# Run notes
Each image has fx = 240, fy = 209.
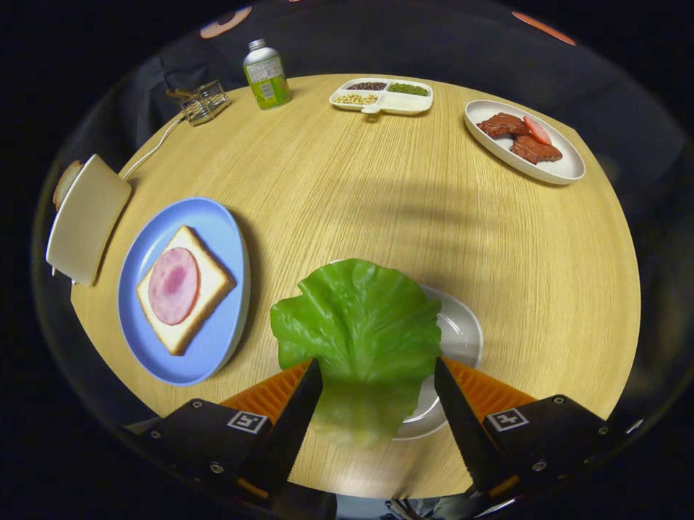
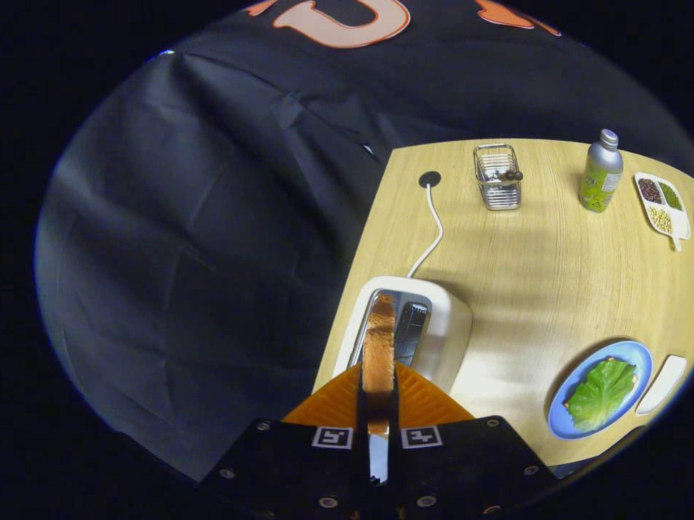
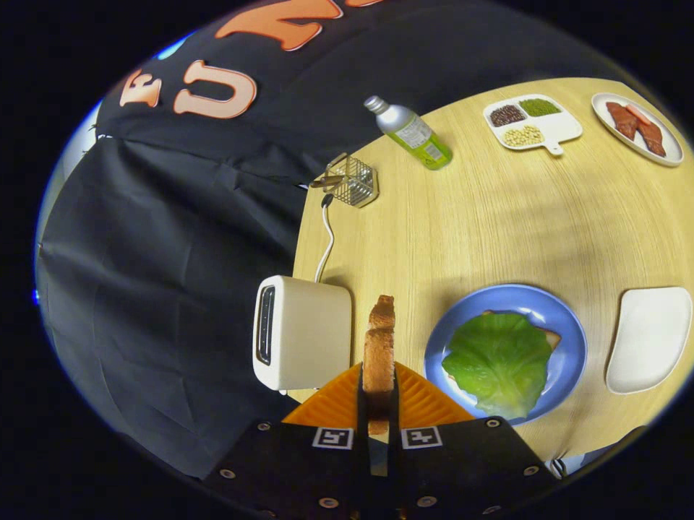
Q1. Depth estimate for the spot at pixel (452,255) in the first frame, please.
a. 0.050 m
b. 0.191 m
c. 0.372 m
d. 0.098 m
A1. b

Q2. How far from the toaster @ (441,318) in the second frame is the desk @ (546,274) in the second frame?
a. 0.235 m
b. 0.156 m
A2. a

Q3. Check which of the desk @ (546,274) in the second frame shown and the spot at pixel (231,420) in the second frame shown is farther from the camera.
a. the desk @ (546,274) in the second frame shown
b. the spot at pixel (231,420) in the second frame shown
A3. b

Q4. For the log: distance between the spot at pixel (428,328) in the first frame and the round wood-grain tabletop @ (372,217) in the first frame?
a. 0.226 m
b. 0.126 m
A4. b

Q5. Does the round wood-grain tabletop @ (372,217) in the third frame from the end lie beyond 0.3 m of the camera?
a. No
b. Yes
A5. a

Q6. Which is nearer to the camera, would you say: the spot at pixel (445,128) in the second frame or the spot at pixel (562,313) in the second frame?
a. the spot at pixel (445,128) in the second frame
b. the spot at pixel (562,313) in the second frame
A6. b

